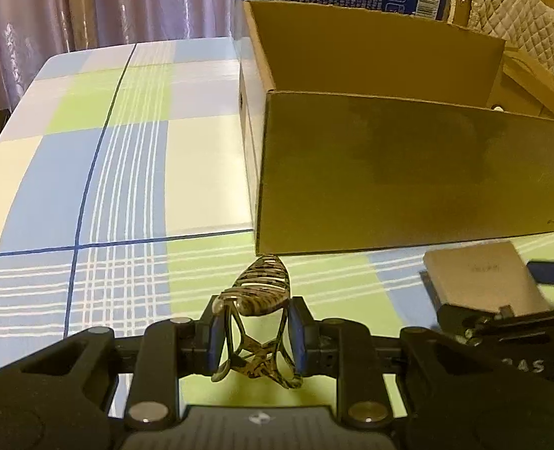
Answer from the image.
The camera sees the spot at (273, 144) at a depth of 20.2 cm.
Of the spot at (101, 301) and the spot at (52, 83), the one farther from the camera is the spot at (52, 83).
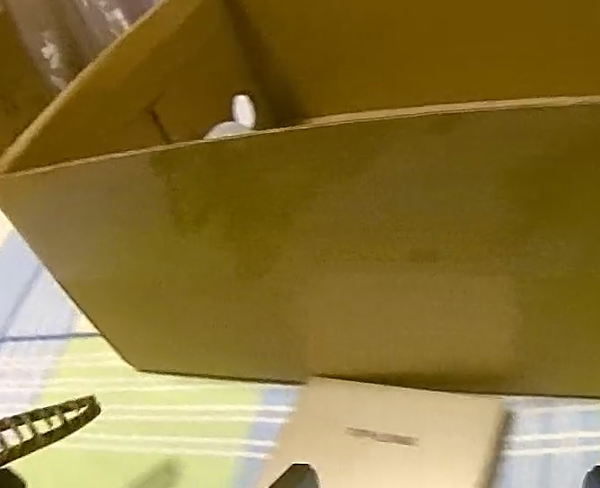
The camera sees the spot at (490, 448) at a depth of 22.2 cm.
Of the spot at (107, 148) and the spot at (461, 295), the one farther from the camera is the spot at (107, 148).
